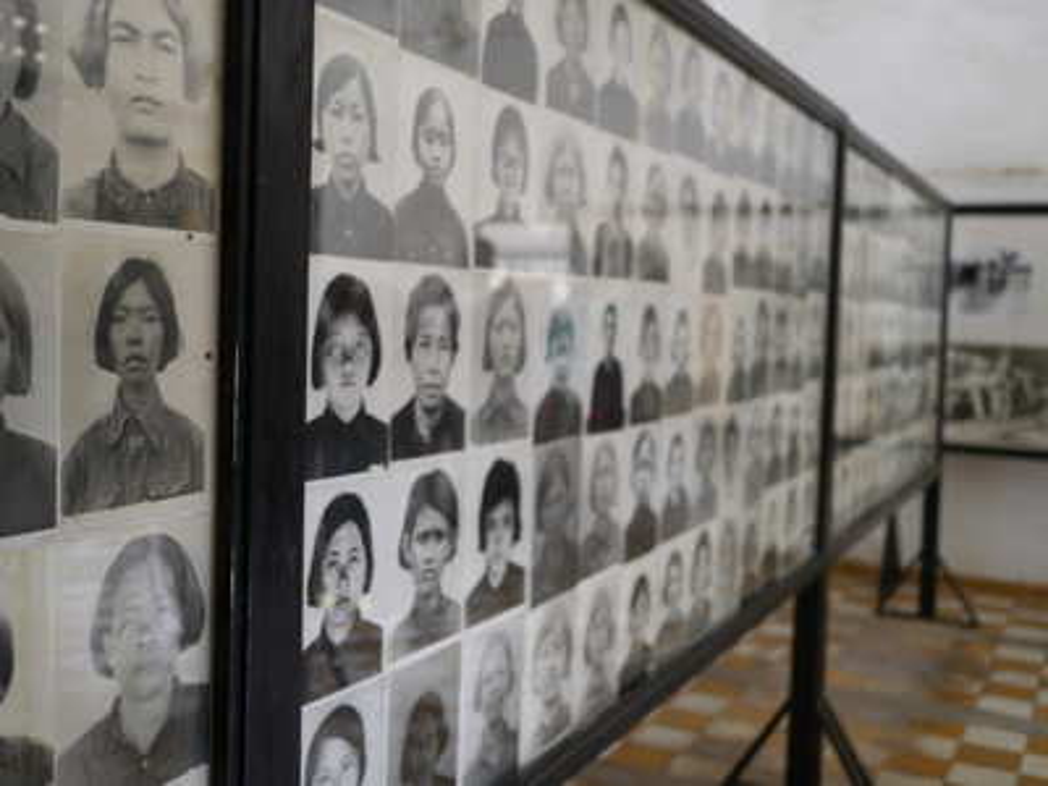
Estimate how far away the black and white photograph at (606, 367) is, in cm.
206.6
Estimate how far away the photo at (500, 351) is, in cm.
171.7
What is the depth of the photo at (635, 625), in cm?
227.1
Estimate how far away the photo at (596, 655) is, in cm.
213.8
